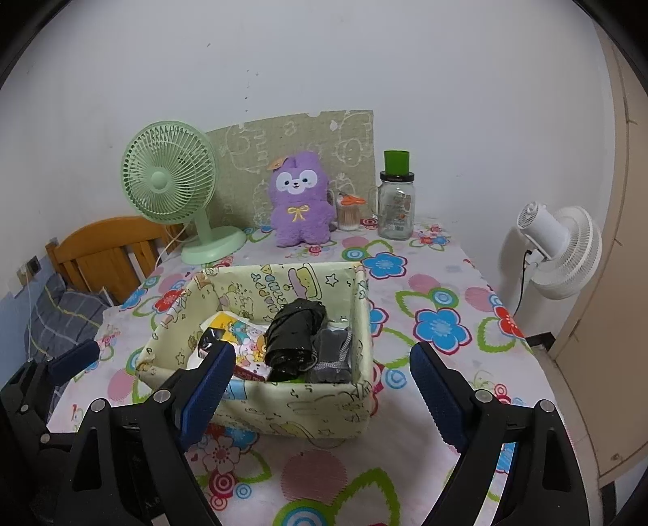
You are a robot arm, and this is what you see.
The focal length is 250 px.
- What's the as-the-crow-flies distance from the surface at (292, 246) to the surface at (301, 396)? Use a full sentence.
- The surface at (292, 246) and the surface at (301, 396) sit about 41.4 centimetres from each other.
- What's the as-the-crow-flies distance from the surface at (254, 96) to the surface at (292, 459)? Use a full sentence.
- The surface at (254, 96) and the surface at (292, 459) sit about 67.4 centimetres from each other.
- What's the as-the-crow-flies distance from the surface at (218, 244) to the surface at (455, 411)? Use a full sentence.
- The surface at (218, 244) and the surface at (455, 411) sit about 55.5 centimetres from each other.
- whats closer to the camera the surface at (254, 96) or the surface at (490, 340)
Use a full sentence.
- Between the surface at (254, 96) and the surface at (490, 340), the one closer to the camera is the surface at (490, 340).
- Who's closer to the camera, the surface at (292, 459) or the surface at (292, 246)? Use a full sentence.
- Between the surface at (292, 459) and the surface at (292, 246), the one closer to the camera is the surface at (292, 459).
- What distance separates the surface at (218, 244) from the camera? Use a full sentence.
- The range from the camera to the surface at (218, 244) is 53.1 centimetres.
